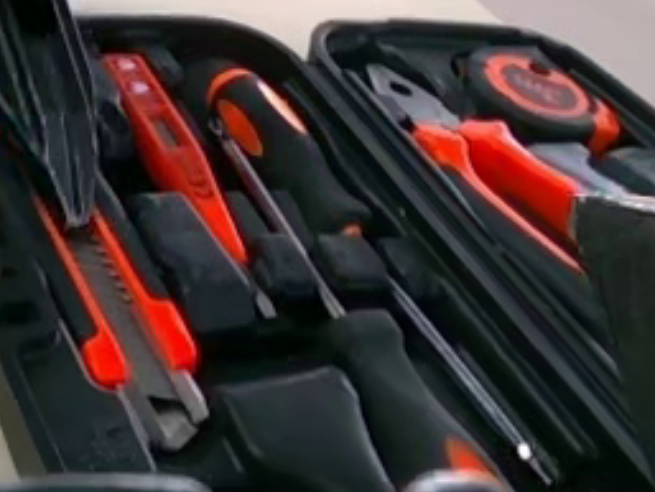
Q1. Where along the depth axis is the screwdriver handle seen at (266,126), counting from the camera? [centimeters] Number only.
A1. 31.8

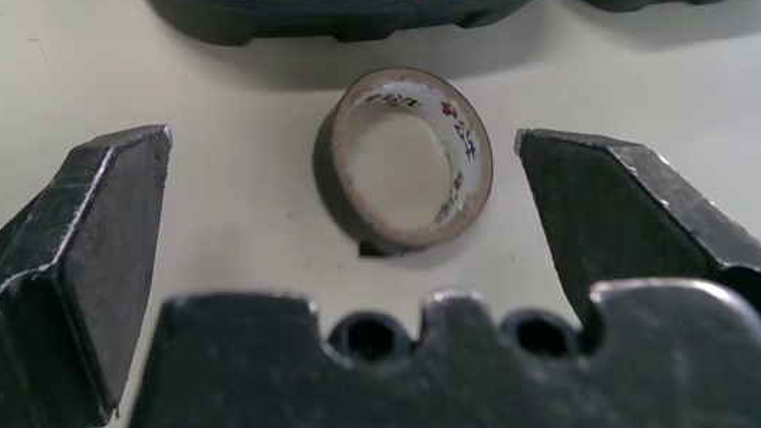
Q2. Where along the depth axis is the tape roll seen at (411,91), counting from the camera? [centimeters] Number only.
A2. 16.6

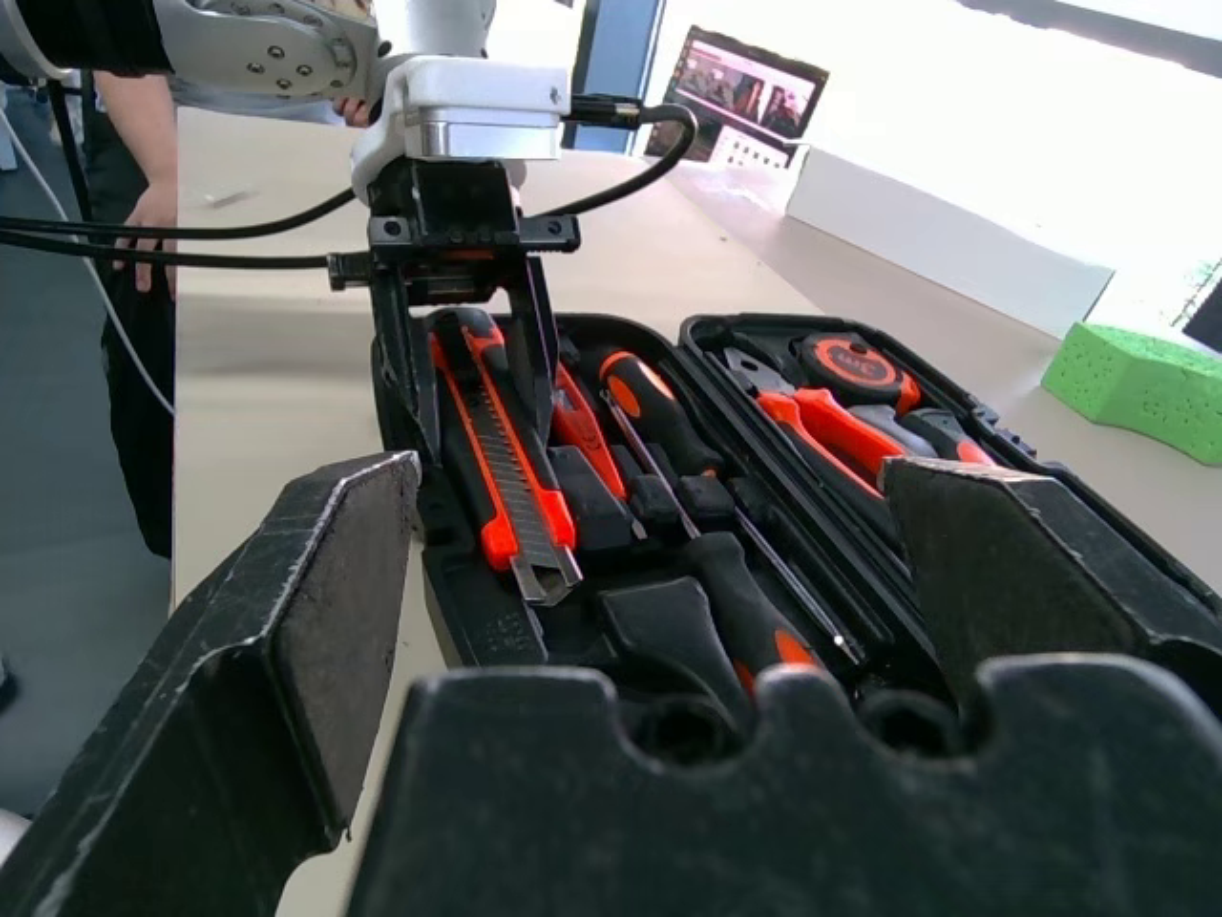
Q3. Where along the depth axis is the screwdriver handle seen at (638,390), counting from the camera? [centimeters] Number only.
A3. 31.0

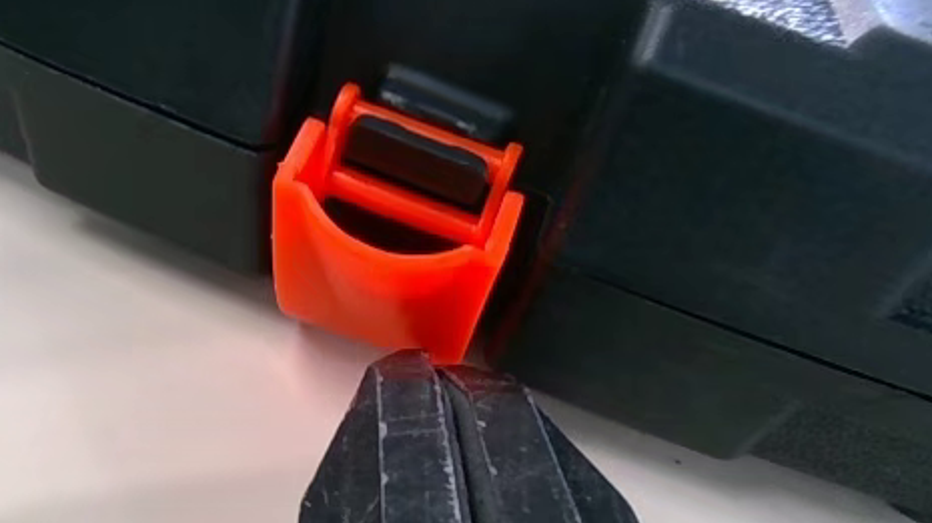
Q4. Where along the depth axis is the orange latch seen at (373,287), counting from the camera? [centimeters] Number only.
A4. 9.5

